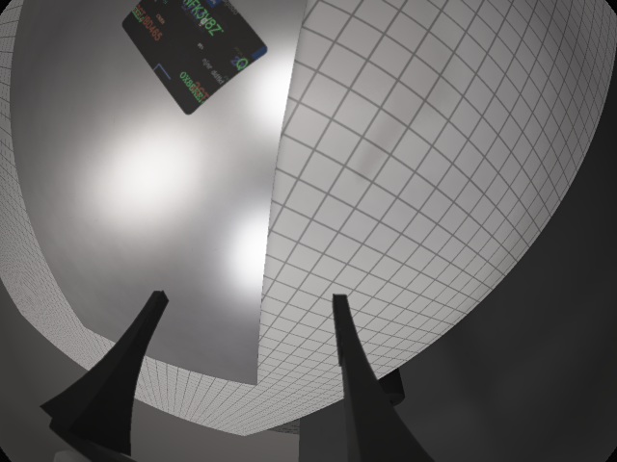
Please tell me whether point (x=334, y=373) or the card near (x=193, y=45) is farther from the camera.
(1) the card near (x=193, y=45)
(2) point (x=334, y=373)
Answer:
(2) point (x=334, y=373)
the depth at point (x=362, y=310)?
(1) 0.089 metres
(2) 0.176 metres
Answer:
(2) 0.176 metres
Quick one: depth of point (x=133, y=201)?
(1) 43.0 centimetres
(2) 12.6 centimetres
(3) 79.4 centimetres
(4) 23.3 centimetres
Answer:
(2) 12.6 centimetres
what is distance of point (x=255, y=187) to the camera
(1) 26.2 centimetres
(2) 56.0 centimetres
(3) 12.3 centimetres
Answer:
(3) 12.3 centimetres
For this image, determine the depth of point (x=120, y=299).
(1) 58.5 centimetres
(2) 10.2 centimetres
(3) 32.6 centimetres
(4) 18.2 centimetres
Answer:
(4) 18.2 centimetres
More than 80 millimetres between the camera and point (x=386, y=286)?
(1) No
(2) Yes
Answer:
(2) Yes
